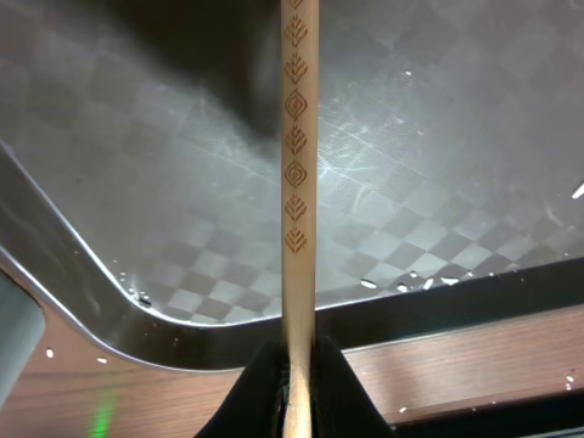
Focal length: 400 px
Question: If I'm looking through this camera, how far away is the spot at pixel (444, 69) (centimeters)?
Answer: 10.4cm

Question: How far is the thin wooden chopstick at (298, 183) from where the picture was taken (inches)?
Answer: 3.1in

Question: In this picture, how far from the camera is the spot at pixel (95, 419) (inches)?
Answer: 9.0in

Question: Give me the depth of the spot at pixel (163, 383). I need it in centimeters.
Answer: 20.5cm

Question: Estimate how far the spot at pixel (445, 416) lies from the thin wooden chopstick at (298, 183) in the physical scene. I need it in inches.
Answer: 9.9in

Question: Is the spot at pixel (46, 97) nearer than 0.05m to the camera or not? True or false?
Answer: false

